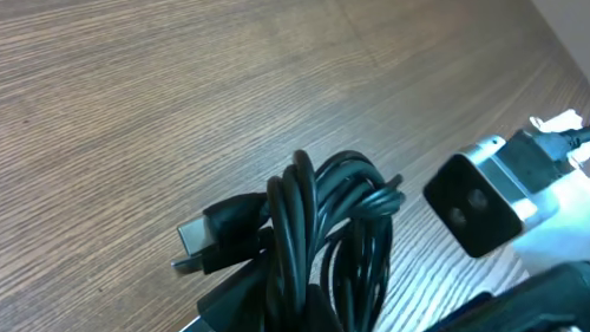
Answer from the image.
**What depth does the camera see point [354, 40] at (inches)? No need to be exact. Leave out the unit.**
16

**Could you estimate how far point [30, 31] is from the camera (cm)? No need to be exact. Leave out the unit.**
24

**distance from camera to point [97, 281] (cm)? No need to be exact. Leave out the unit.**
21

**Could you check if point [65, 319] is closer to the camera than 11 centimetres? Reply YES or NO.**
NO

